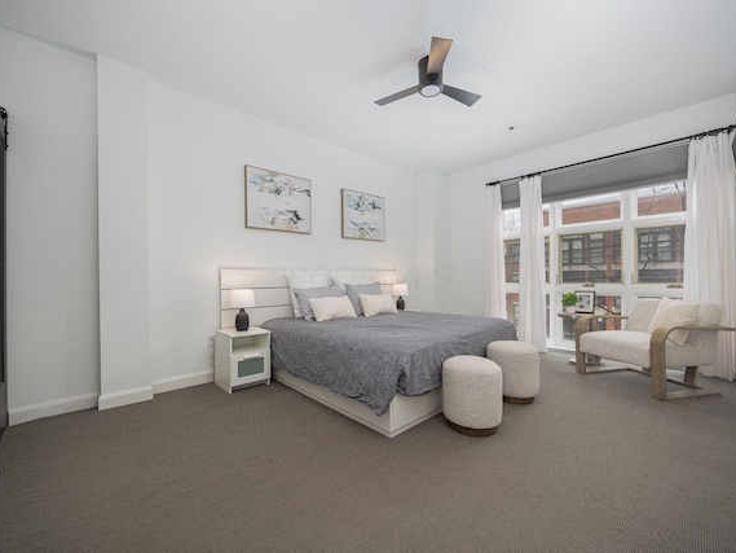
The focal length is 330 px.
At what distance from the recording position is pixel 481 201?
17.6ft

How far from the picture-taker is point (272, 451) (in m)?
2.06

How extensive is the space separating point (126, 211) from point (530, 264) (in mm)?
4770

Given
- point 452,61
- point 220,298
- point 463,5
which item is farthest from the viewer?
point 220,298

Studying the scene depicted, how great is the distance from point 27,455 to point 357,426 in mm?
2048

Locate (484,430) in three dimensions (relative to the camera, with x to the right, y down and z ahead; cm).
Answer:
(79, 105, 221)

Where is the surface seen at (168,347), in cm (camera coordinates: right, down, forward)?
(-193, 69, 315)

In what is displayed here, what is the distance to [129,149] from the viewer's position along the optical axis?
2.83 meters

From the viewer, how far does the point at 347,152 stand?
476cm

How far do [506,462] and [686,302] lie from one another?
2.48m

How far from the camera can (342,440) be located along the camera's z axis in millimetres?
2186

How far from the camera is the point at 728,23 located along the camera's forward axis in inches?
92.4

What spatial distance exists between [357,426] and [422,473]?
0.69 metres

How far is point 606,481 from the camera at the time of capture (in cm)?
173

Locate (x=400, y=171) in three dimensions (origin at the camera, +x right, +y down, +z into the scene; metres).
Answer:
(0.56, -1.80, 5.59)

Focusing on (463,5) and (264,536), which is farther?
(463,5)

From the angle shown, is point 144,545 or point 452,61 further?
point 452,61

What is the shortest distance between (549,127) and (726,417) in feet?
10.9

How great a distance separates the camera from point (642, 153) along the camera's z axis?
3.80 metres

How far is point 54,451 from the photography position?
6.71 feet

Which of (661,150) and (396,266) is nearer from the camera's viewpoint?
(661,150)

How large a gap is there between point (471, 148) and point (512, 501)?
171 inches

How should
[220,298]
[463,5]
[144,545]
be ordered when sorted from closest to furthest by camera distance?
[144,545], [463,5], [220,298]
